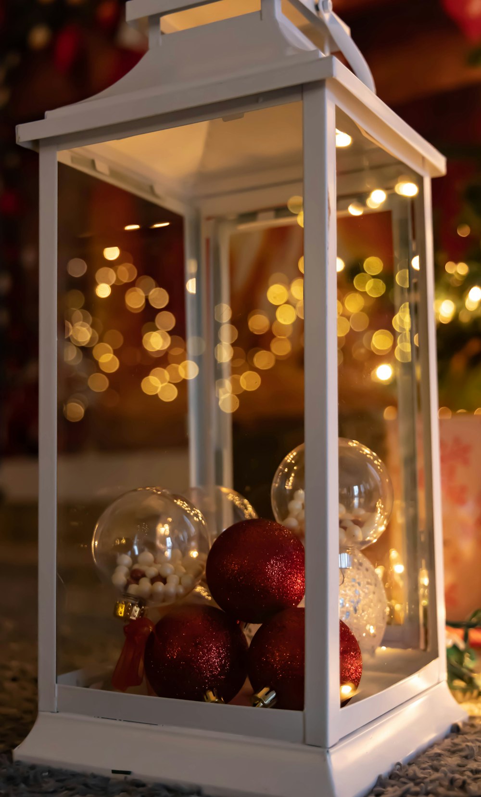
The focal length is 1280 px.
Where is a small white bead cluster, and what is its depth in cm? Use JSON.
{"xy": [158, 574], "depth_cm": 75.1}
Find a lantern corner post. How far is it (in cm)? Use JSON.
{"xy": [322, 421], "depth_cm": 67.2}
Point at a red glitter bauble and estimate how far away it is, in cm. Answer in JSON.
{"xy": [290, 658], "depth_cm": 69.0}
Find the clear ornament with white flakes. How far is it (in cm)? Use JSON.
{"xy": [150, 549], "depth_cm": 75.0}
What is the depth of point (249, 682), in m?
0.732
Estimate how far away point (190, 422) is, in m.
0.907
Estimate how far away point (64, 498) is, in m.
0.755
